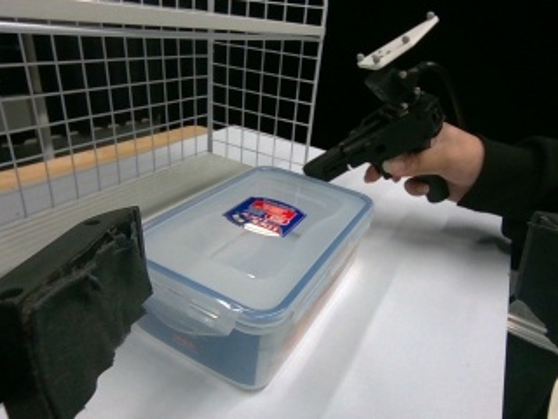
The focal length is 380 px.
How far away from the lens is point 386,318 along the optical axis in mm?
300

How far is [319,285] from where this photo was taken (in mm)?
239

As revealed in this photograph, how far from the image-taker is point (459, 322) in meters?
0.304

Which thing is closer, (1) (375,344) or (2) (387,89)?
(1) (375,344)

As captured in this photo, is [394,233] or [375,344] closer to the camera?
[375,344]

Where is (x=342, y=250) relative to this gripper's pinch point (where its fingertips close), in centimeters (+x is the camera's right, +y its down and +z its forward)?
(3.1, 2.2, 15.7)

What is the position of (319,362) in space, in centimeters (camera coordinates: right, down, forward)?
(2.8, 10.4, 25.6)

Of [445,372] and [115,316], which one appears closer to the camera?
[115,316]

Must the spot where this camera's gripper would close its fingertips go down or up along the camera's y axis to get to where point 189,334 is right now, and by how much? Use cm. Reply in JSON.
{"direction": "down", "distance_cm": 6.6}

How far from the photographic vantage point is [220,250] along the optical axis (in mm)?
246

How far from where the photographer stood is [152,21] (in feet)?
0.691

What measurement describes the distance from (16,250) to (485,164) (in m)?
0.413

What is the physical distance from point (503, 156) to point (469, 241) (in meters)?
0.119

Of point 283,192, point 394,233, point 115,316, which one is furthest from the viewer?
point 394,233

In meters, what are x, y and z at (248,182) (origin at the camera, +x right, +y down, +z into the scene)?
(-0.027, -0.024, 0.342)

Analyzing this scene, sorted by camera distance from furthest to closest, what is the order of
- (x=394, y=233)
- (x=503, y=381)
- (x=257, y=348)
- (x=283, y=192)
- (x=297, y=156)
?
(x=297, y=156)
(x=394, y=233)
(x=283, y=192)
(x=503, y=381)
(x=257, y=348)

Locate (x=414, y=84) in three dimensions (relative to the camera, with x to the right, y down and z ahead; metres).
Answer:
(0.115, -0.106, 0.316)

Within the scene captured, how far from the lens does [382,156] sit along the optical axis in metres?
0.351

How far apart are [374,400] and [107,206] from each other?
30.4cm

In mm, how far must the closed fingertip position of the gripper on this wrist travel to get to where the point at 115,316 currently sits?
61

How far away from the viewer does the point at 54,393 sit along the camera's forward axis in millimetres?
60

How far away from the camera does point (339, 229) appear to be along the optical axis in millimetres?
284

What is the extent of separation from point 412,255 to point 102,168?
0.378m

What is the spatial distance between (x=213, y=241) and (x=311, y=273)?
6.9 centimetres

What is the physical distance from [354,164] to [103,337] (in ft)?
1.036

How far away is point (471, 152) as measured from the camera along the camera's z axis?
1.137ft

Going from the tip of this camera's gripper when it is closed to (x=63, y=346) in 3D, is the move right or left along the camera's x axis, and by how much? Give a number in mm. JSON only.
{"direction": "left", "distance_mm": 49}
